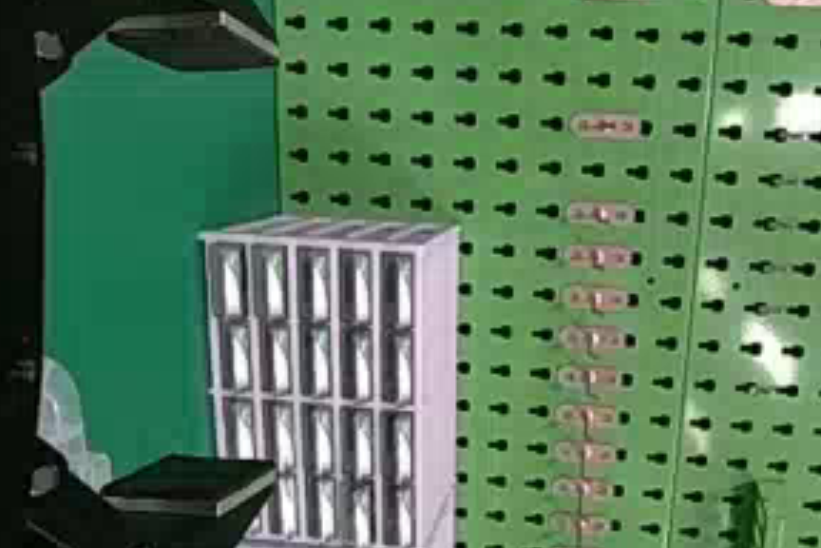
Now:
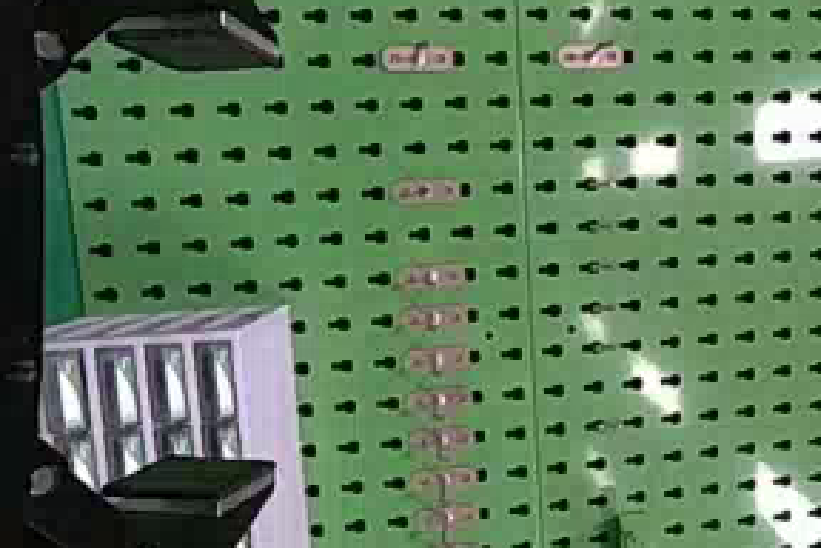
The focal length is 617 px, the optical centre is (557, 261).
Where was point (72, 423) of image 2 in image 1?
[276, 311]
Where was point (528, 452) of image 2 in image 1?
[673, 402]
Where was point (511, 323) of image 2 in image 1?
[675, 272]
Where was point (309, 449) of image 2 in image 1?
[463, 366]
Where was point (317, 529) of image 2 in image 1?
[463, 441]
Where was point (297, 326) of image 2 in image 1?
[465, 248]
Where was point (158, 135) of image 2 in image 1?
[356, 48]
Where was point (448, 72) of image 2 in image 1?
[644, 1]
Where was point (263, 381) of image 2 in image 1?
[436, 296]
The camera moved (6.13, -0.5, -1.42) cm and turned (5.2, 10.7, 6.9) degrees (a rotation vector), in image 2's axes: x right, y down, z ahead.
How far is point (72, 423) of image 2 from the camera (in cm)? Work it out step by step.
Match in image 1: (276, 311)
Lens distortion: small
Without the rotation = (276, 311) rotated by (-5.2, -10.7, -6.9) degrees = (130, 422)
Shift in x = 130 - 72 = 58 px
Pixels from centre = 130 - 557 = -427 px
Depth = (focal length * move right - pixels from centre * move ahead) / shift = (617 * 6.13 - (-427) * (-1.42)) / 58 = (3782.21 - 606.34) / 58 = 3175.87 / 58 = 54.8 cm
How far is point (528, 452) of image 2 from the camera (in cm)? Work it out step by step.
Match in image 1: (673, 402)
Lens distortion: small
Without the rotation = (673, 402) rotated by (-5.2, -10.7, -6.9) degrees = (577, 451)
Shift in x = 577 - 528 = 49 px
Pixels from centre = 577 - 557 = 20 px
Depth = (focal length * move right - pixels from centre * move ahead) / shift = (617 * 6.13 - 20 * (-1.42)) / 49 = (3782.21 - (-28.4)) / 49 = 3810.61 / 49 = 77.8 cm
